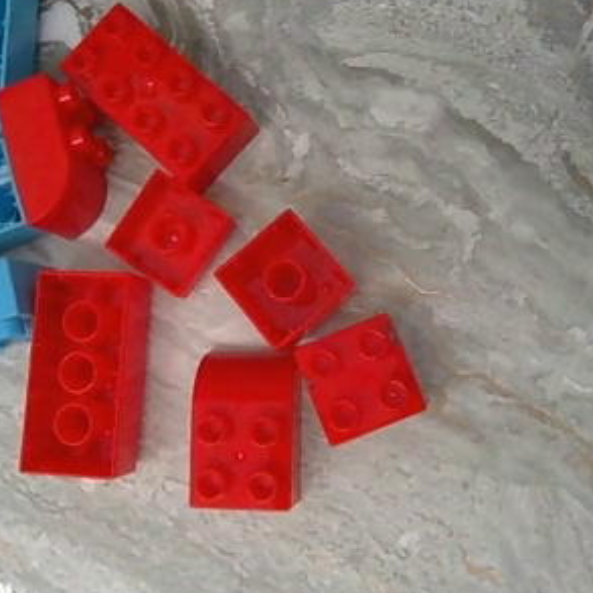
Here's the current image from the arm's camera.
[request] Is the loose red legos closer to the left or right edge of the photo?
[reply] left
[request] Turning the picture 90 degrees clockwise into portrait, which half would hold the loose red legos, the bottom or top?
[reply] top
